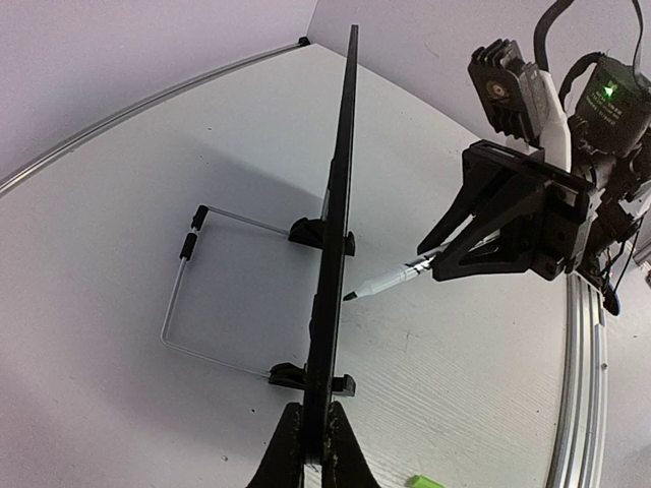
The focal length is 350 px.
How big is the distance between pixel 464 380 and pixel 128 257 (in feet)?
1.207

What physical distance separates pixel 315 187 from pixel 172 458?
0.344 metres

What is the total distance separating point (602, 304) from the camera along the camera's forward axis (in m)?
0.477

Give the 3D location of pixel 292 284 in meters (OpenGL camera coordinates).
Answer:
(-0.025, -0.046, -0.344)

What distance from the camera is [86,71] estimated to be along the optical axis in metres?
0.358

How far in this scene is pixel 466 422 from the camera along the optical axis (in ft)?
0.976

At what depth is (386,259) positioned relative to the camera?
0.400 m

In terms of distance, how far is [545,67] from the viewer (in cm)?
14.2

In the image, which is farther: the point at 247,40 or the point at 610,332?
the point at 247,40

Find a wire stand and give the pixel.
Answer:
[174, 295]

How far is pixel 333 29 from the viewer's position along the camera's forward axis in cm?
76.7

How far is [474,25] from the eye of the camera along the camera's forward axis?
0.595 m

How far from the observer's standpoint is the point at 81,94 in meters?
0.373

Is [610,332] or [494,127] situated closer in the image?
[494,127]

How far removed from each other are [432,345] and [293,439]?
31.1 cm

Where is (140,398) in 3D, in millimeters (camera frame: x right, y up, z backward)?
(-142, -129, -234)

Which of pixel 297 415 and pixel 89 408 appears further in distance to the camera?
pixel 89 408

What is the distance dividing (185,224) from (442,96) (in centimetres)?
66.5
